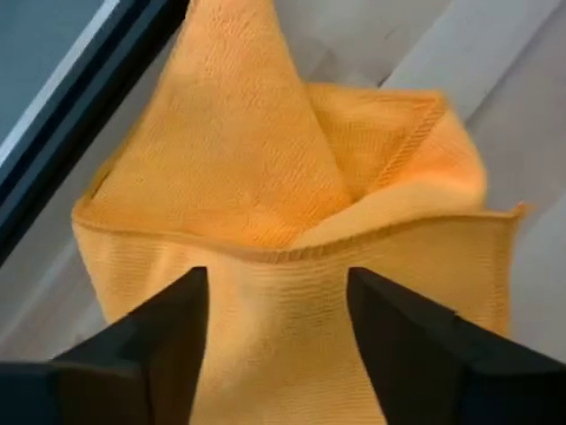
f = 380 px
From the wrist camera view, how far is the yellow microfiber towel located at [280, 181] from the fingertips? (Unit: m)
0.060 metres

